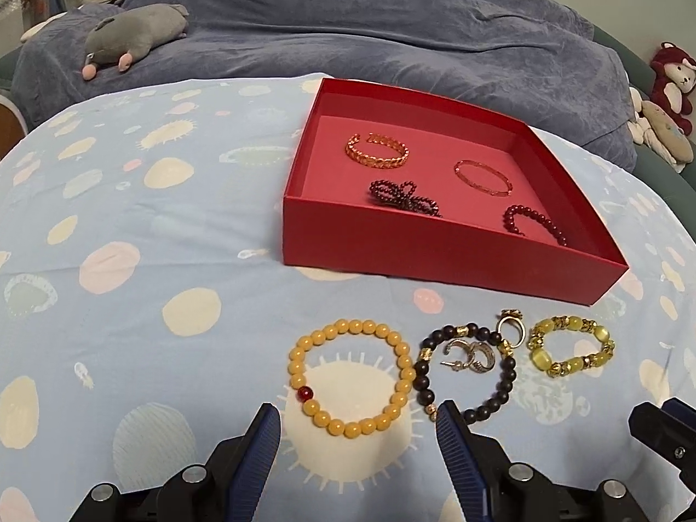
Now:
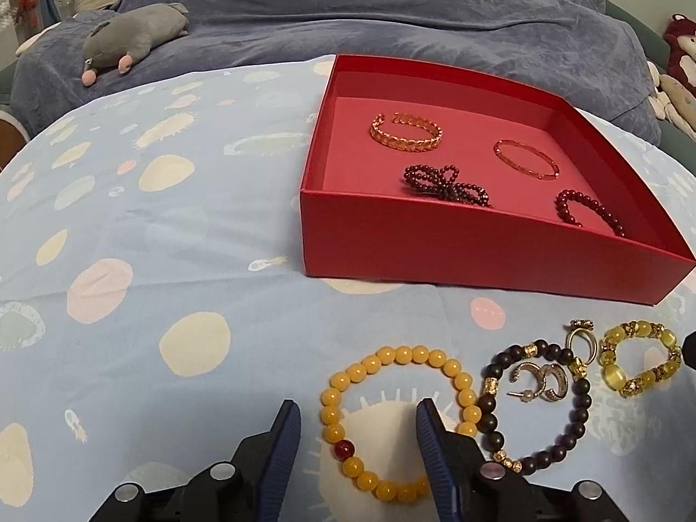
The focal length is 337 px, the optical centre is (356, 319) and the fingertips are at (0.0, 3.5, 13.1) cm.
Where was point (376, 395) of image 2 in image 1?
[332, 356]
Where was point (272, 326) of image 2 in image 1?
[254, 301]
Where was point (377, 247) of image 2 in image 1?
[340, 243]
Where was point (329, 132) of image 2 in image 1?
[311, 148]
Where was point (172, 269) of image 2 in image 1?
[173, 253]
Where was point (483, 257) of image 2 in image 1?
[424, 254]
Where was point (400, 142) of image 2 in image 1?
[370, 159]
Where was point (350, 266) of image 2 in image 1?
[319, 258]
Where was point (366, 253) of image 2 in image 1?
[331, 247]
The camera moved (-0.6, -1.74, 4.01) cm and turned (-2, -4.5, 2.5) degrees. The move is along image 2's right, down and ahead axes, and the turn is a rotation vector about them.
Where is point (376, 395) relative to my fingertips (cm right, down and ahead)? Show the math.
In image 1: (332, 356)
Lens distortion: small
Without the rotation = (332, 356) rotated by (2, 4.5, -2.5) degrees = (360, 344)
Shift in y = 344 - 395 = -51 px
Pixels from centre = 344 - 319 = 25 px
Depth = (focal length * move down - pixels from centre * move ahead) / shift = (337 * (-1.74) - 25 * 4.01) / (-51) = (-586.38 - 100.25) / (-51) = -686.63 / (-51) = 13.5 cm
Right of the camera = (x - centre x) * depth / focal length = (376 - 356) * 13.5 / 337 = 0.8 cm
Down from the camera = (y - centre y) * depth / focal length = (395 - 319) * 13.5 / 337 = 3.0 cm
From the fingertips = (right, down, depth) - fingertips = (0.8, 3.0, 13.5) - (0.0, 3.5, 13.1) = (0.8, -0.5, 0.4) cm
Is that point where the fingertips would close? maybe
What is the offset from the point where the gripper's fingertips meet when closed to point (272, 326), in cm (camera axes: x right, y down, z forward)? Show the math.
In image 1: (254, 301)
Lens distortion: small
Without the rotation = (254, 301) rotated by (2, 4.5, -2.5) degrees = (281, 293)
Shift in y = 293 - 326 = -33 px
Pixels from centre = 293 - 319 = -26 px
Depth = (focal length * move down - pixels from centre * move ahead) / shift = (337 * (-1.74) - (-26) * 4.01) / (-33) = (-586.38 - (-104.26)) / (-33) = -482.12 / (-33) = 14.6 cm
Right of the camera = (x - centre x) * depth / focal length = (272 - 356) * 14.6 / 337 = -3.6 cm
Down from the camera = (y - centre y) * depth / focal length = (326 - 319) * 14.6 / 337 = 0.3 cm
From the fingertips = (right, down, depth) - fingertips = (-3.6, 0.3, 14.6) - (0.0, 3.5, 13.1) = (-3.6, -3.2, 1.5) cm
Is that point where the fingertips would close? no
